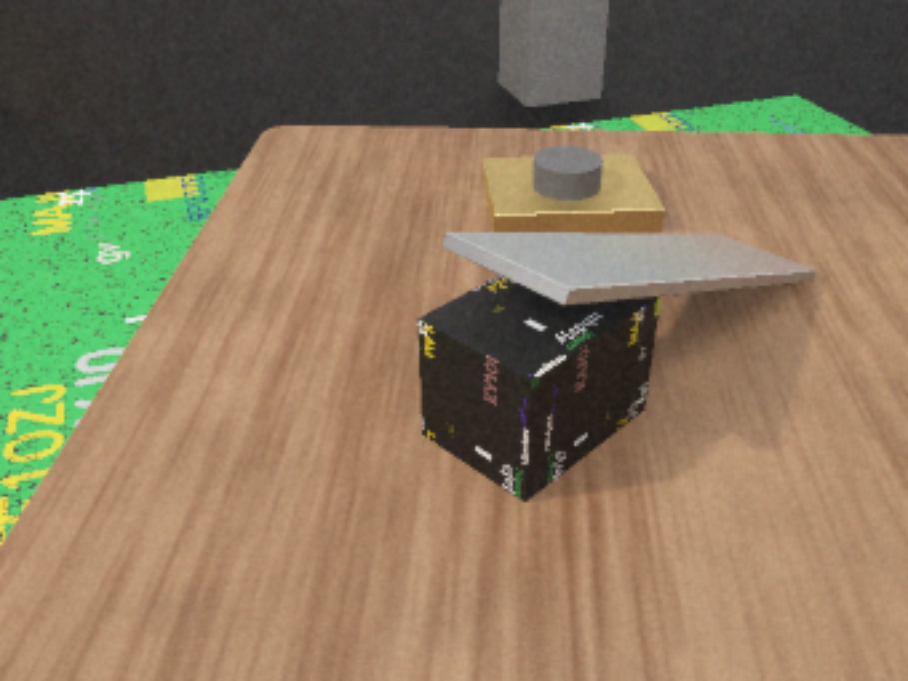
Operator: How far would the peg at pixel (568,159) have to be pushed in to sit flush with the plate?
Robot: 0.014 meters.
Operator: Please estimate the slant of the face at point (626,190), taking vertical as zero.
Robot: 90 degrees.
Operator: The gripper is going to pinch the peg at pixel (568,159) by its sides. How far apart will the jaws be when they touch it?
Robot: 0.034 meters.
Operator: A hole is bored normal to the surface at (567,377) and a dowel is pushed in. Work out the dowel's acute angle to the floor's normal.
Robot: 89 degrees.
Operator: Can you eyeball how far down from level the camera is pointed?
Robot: 34 degrees.
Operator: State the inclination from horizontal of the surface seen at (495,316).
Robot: 0 degrees.
